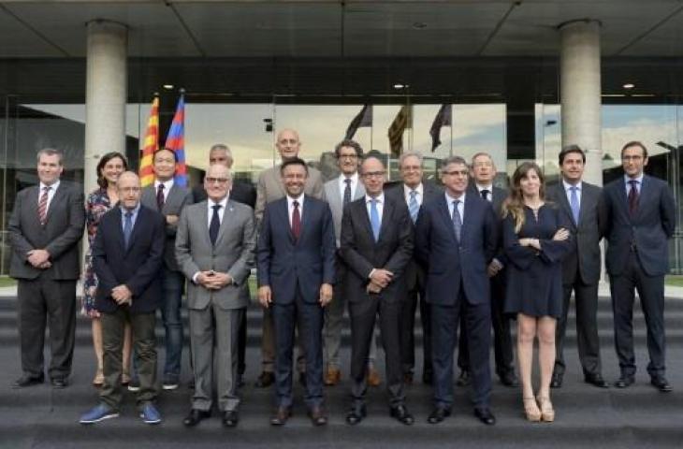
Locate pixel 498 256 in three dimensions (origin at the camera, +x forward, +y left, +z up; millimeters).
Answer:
(4953, -1210, -249)

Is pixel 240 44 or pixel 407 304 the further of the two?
pixel 240 44

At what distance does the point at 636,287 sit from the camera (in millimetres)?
5207

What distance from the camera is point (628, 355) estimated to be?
518cm

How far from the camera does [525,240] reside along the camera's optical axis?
4617mm

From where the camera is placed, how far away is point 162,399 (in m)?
5.04

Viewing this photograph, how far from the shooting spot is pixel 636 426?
15.4 ft

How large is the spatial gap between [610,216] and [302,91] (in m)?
9.37

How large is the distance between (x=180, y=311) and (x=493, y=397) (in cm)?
260

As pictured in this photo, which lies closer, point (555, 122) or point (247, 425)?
point (247, 425)

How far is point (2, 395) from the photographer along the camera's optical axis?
5105mm

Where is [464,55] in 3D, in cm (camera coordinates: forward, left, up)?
(1280, -246, 337)

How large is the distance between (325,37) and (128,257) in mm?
7935

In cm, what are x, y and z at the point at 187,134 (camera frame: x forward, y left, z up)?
(1367, 328, 192)

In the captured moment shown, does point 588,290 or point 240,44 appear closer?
point 588,290

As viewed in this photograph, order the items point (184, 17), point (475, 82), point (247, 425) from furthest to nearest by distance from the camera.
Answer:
1. point (475, 82)
2. point (184, 17)
3. point (247, 425)

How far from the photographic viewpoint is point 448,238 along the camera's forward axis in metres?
4.62

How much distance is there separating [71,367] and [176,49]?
26.4 ft

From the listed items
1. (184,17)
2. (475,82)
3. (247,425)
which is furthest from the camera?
(475,82)

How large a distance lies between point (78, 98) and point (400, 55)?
701 centimetres

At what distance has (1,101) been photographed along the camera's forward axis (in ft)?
46.2

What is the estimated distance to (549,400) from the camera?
4.87m

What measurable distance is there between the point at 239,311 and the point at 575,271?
2656 mm
